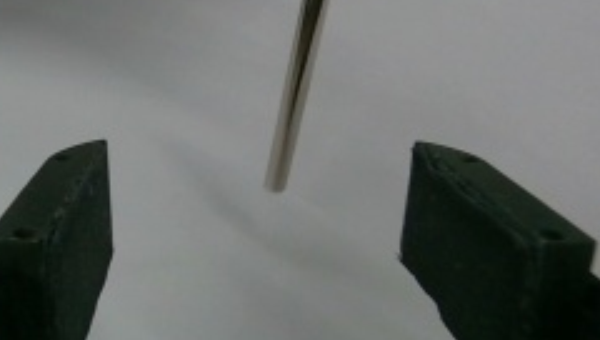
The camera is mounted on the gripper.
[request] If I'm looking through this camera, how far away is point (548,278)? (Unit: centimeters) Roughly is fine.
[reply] Point (548,278) has a depth from the camera of 8 centimeters.
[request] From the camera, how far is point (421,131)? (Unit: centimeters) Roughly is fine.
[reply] The distance between the lens and point (421,131) is 20 centimeters.
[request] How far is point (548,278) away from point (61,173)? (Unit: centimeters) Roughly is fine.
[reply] The distance separating point (548,278) and point (61,173) is roughly 7 centimeters.
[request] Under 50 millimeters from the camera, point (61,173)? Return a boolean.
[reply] False
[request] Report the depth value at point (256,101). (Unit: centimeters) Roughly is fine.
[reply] Along the camera's viewing axis, point (256,101) is 20 centimeters out.
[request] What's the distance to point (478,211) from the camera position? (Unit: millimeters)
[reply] From where the picture was taken, point (478,211) is about 84 millimeters away.
